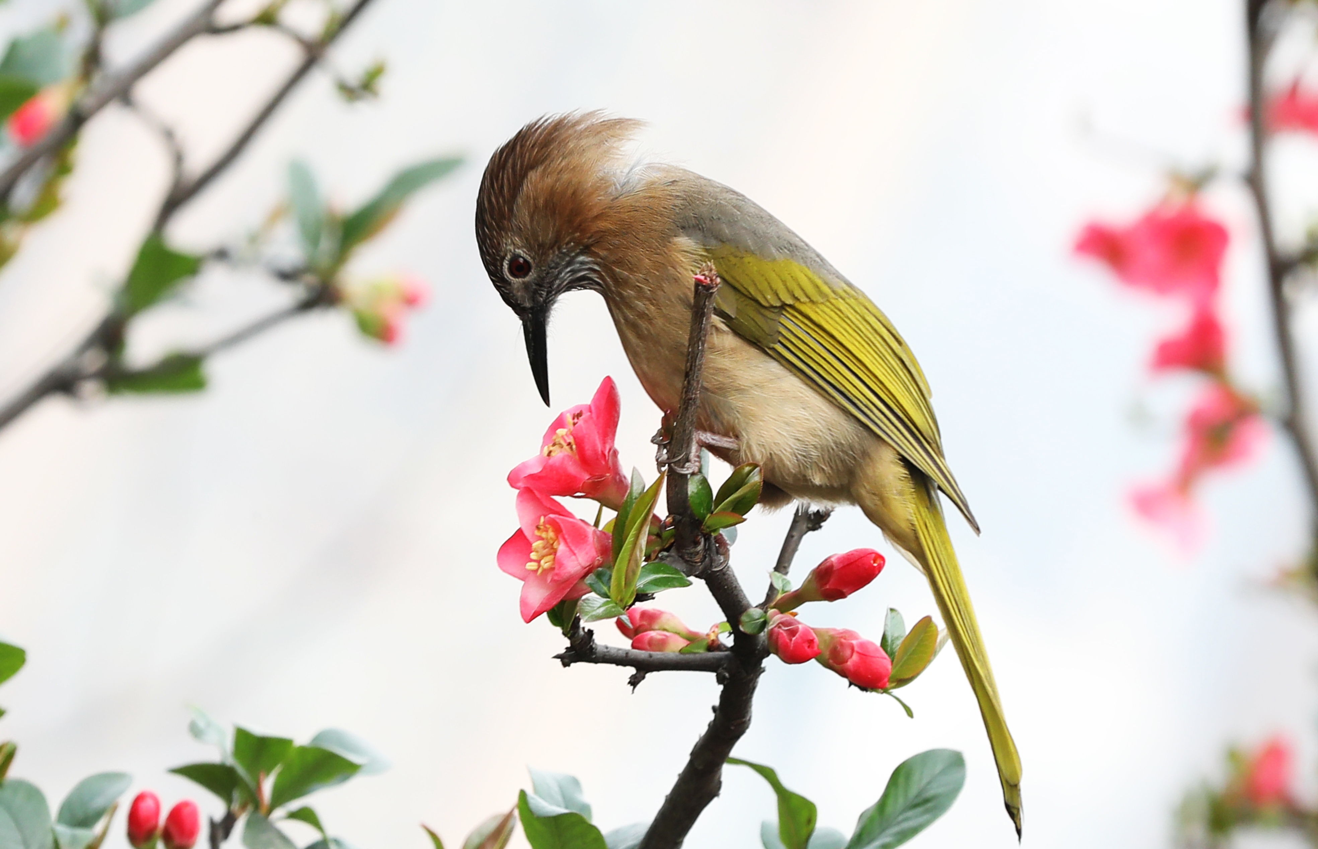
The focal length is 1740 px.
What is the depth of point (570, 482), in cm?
33.6
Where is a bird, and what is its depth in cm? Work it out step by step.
Pixel: (761, 344)
Opposite edges: (518, 133), (1019, 756)
Size in the image = sqrt((1019 - 518)^2 + (756 - 133)^2) = 799 px
Actual size ≈ 19.9 cm
Depth = focal length * actual size / size in the image = 1740 * 19.9 / 799 = 43.3 cm
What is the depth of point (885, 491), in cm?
42.7
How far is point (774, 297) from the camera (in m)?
0.435
